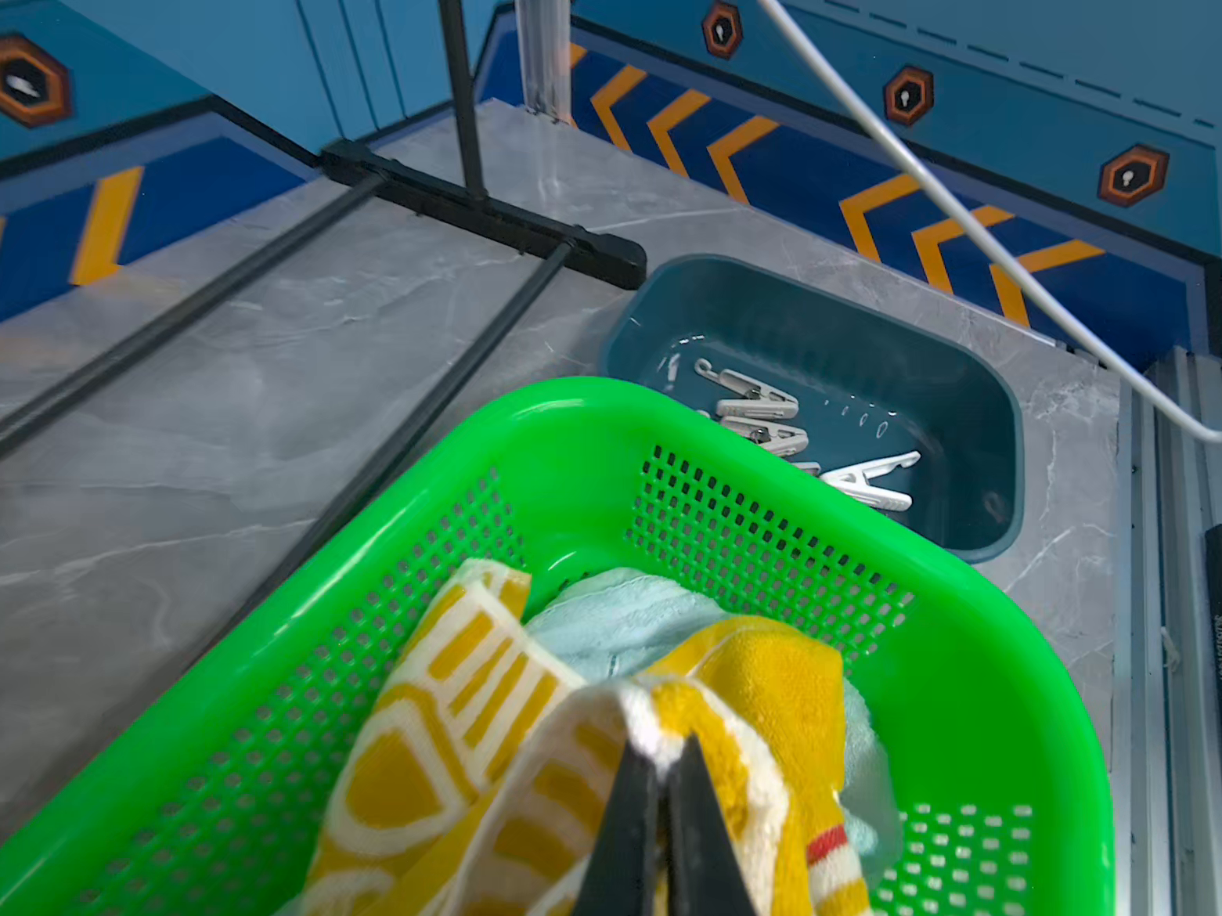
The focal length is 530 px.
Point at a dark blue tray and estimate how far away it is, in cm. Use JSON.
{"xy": [892, 389], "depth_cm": 38.7}
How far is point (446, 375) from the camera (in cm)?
34.7
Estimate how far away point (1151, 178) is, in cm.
44.2
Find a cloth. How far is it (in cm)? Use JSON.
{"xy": [438, 813], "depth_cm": 19.8}
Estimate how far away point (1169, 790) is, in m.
0.28
